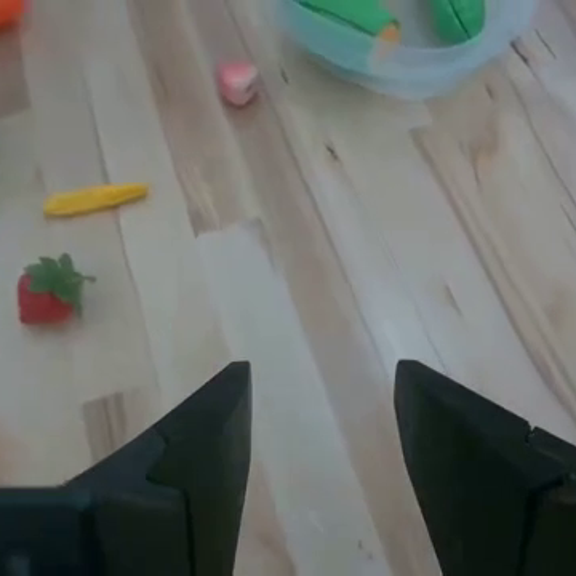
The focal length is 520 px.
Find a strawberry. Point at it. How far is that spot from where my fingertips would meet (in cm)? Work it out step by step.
Where the fingertips would meet: at (325, 379), depth ≈ 10.9 cm
Strawberry: at (52, 280), depth ≈ 29.1 cm
Ahead = object depth - fingertip depth = 29.1 - 10.9 = 18.2 cm
Right of the fingertips ≈ -13.6 cm
Down from the fingertips ≈ -2.4 cm
Distance = √(ahead² + right² + down²) = √(18.2² + (-13.6)² + (-2.4)²) = 22.8 cm
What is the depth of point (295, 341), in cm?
29.7
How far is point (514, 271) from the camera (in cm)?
30.4
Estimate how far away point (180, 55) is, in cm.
38.8
